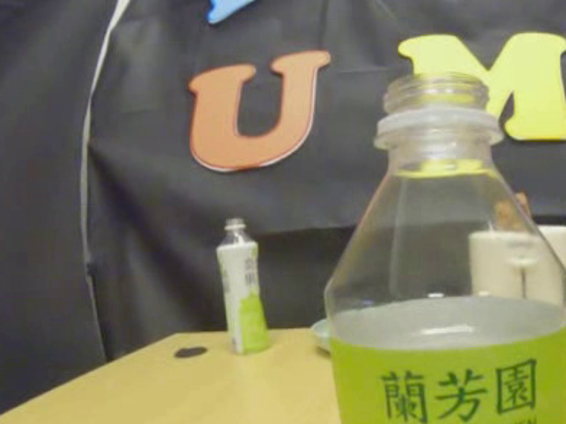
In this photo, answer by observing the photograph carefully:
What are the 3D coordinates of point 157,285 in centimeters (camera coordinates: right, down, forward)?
(-26.4, 14.8, 92.7)

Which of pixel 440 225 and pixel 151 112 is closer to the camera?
pixel 440 225

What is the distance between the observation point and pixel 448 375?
8.2cm

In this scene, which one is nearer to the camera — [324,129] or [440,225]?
[440,225]

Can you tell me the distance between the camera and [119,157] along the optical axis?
98.0 centimetres

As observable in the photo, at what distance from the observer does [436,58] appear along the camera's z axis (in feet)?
2.65

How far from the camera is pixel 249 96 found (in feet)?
3.04

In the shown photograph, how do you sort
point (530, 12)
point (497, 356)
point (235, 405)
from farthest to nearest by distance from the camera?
point (530, 12)
point (235, 405)
point (497, 356)

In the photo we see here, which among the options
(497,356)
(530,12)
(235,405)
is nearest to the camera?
(497,356)

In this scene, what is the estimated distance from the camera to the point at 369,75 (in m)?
0.84

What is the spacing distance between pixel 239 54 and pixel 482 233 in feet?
3.17

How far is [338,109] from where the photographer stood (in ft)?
2.80

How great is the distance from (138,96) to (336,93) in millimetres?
473

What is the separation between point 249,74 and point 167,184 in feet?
0.95

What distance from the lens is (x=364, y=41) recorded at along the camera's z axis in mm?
864

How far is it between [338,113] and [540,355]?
810 millimetres

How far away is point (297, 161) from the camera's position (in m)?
0.86

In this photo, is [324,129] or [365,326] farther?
[324,129]

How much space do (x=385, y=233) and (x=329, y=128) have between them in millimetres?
773

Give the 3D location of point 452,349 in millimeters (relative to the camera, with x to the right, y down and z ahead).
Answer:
(33, 31, 83)

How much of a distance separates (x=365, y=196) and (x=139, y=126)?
1.825ft

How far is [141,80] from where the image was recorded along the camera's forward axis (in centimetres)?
102.2

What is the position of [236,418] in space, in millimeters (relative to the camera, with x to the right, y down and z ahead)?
(-51, 193, 366)
